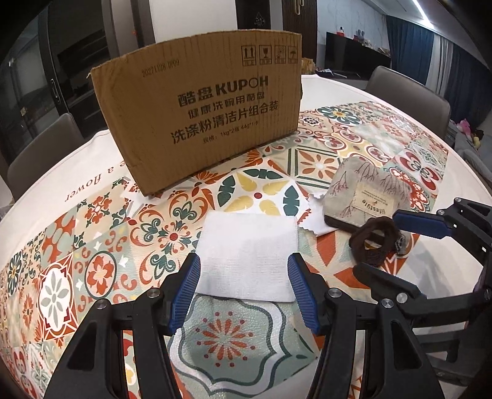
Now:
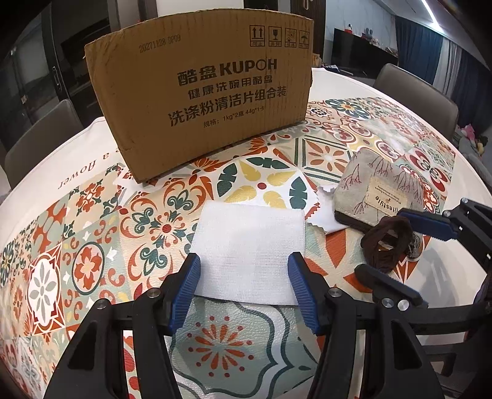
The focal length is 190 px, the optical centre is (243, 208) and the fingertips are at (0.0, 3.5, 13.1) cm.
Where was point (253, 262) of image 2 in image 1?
[251, 263]
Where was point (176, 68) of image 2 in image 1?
[176, 91]
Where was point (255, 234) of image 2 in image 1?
[252, 239]
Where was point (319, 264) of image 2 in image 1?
[311, 263]
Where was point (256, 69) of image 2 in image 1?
[249, 87]
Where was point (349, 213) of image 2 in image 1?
[337, 216]
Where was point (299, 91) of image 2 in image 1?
[290, 104]
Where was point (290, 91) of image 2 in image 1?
[281, 104]
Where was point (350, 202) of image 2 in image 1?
[338, 207]
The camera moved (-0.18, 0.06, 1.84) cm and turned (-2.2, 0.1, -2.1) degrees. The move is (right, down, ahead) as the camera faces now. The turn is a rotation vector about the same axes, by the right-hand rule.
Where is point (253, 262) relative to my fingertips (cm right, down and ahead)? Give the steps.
Same point in image 1: (251, 263)
Lens distortion: small
Without the rotation = (251, 263) rotated by (2.2, -0.1, 2.1) degrees = (249, 255)
Shift in y = 255 - 262 = -7 px, too small to triangulate
Depth ≈ 12.3 cm
Right of the camera = (x - centre x) * depth / focal length = (253 - 243) * 12.3 / 190 = 0.6 cm
Down from the camera = (y - centre y) * depth / focal length = (262 - 208) * 12.3 / 190 = 3.5 cm
From the fingertips = (right, down, depth) - fingertips = (0.6, 3.5, 12.3) - (0.0, 3.5, 13.1) = (0.6, 0.0, -0.8) cm
Between the fingers? yes
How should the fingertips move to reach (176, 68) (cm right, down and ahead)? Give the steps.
Same point in image 1: (176, 91)
Lens distortion: too large to triangulate
Depth ≈ 11.2 cm
Right of the camera ≈ -5.3 cm
Down from the camera ≈ -11.1 cm
From the fingertips = (right, down, depth) - fingertips = (-5.3, -11.1, 11.2) - (0.0, 3.5, 13.1) = (-5.3, -14.6, -1.9) cm
Between the fingers? no
